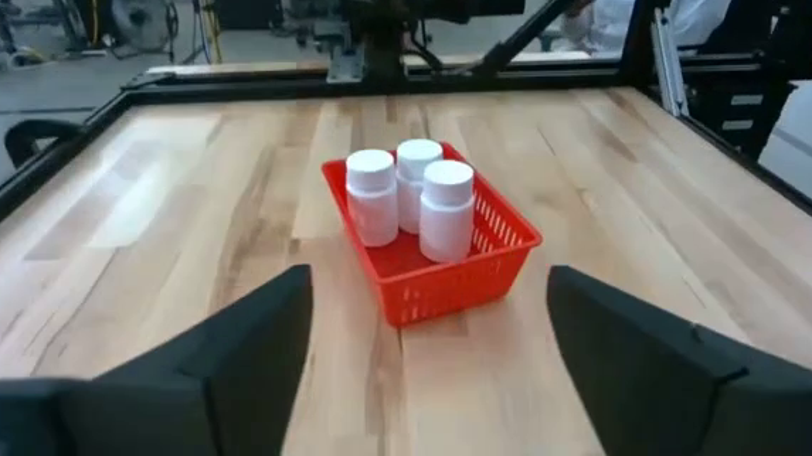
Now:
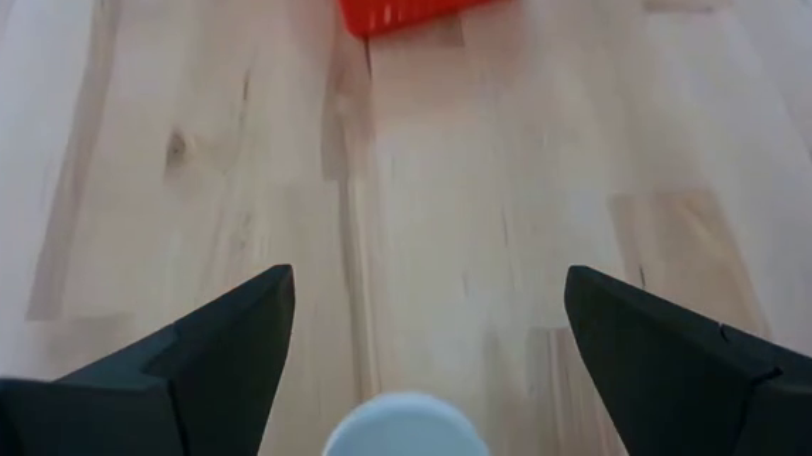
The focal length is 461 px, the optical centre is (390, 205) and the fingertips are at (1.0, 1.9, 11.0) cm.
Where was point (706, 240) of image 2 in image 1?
out of view
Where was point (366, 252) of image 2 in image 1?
out of view
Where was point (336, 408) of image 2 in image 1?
out of view
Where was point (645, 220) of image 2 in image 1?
out of view
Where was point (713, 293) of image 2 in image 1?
out of view
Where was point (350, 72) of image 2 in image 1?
[387, 352]
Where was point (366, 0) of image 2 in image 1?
[401, 306]
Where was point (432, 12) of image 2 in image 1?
[446, 310]
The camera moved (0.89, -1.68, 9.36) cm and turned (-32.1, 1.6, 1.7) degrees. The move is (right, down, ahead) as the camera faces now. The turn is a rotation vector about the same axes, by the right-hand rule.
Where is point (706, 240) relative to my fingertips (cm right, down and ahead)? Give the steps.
Match in image 1: out of view, so can't triangulate
Depth ≈ 19.3 cm
Right of the camera ≈ 13.4 cm
Down from the camera ≈ 1.4 cm
From the fingertips = (right, down, depth) - fingertips = (13.4, 1.4, 19.3) - (1.0, 1.9, 11.0) = (12.4, -0.5, 8.3) cm
Is that point where the fingertips would close? no
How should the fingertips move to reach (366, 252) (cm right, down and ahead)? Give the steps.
Match in image 1: out of view, so can't triangulate
Depth ≈ 18.9 cm
Right of the camera = (x - centre x) · depth / focal length = (366 - 390) · 18.9 / 461 = -1.0 cm
Down from the camera = (y - centre y) · depth / focal length = (252 - 205) · 18.9 / 461 = 1.9 cm
From the fingertips = (right, down, depth) - fingertips = (-1.0, 1.9, 18.9) - (1.0, 1.9, 11.0) = (-2.0, 0.0, 7.9) cm
Is that point where the fingertips would close? no
